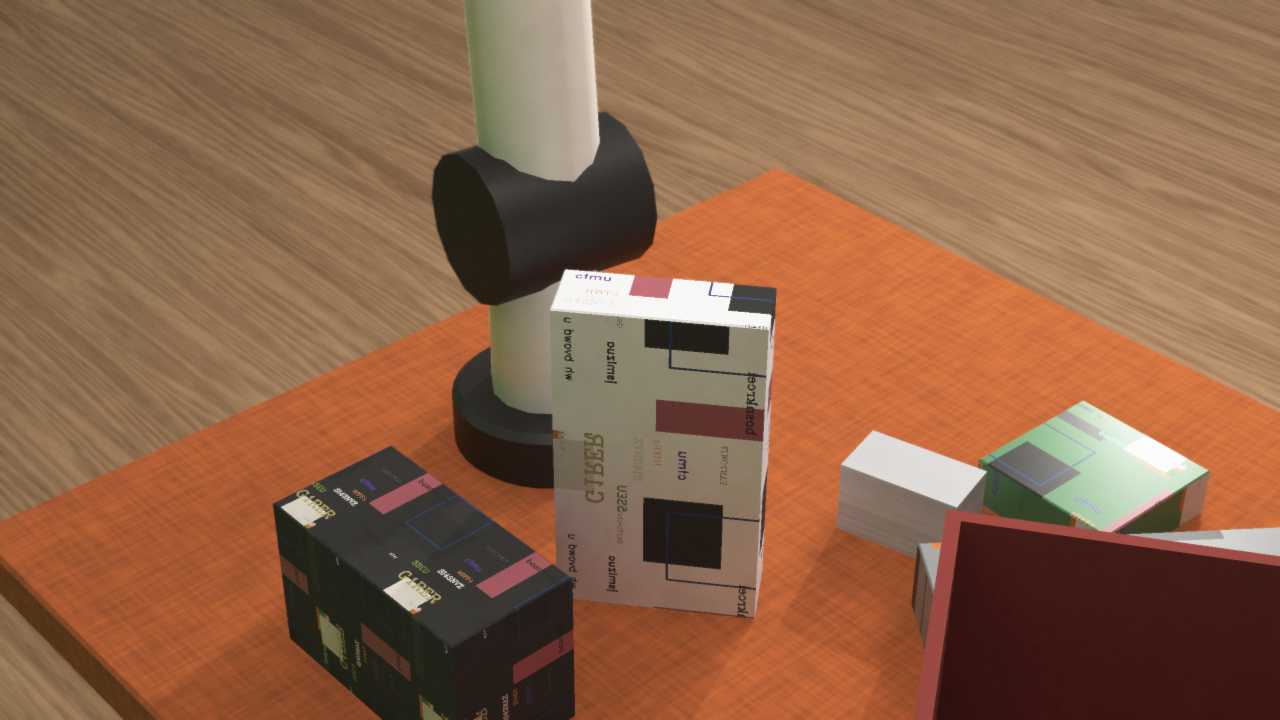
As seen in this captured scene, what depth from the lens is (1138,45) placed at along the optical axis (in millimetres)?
3567

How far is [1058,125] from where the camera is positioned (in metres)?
3.296

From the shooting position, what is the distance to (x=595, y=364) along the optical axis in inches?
33.54

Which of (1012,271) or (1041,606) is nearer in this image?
(1041,606)

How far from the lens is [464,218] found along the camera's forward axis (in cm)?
94.6

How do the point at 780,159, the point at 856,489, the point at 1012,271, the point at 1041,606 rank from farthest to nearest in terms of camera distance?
the point at 780,159 > the point at 1012,271 > the point at 856,489 > the point at 1041,606

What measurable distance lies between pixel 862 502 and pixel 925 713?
268 mm

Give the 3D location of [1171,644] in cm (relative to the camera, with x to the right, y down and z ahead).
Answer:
(22.0, 11.8, 80.0)

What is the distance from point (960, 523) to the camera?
78.9cm

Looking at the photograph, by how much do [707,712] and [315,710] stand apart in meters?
0.176

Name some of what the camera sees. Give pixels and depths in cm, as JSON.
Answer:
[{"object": "box", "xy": [661, 439], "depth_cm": 86.9}]

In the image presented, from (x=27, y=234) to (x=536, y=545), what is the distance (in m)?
2.216

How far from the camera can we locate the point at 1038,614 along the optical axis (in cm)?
80.7

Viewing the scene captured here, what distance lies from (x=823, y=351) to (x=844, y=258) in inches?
4.20

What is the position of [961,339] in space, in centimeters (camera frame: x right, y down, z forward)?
(18.6, -1.2, 112.2)

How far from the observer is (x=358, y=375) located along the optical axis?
108.9cm

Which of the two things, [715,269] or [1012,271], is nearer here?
[715,269]

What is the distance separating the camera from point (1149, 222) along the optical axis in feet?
9.908
